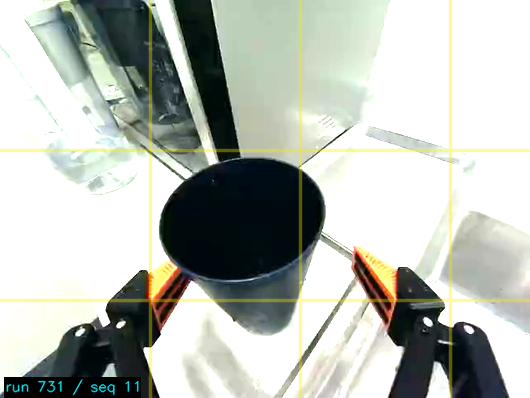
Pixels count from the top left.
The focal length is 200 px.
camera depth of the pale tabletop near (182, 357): 20.1 centimeters
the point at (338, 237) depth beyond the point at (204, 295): 3.8 centimeters
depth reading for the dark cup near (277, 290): 9.9 centimeters
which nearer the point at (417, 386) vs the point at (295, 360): The point at (417, 386)
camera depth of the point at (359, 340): 20.4 centimeters
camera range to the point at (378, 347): 20.6 centimeters
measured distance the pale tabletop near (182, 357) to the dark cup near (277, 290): 17.8 centimeters
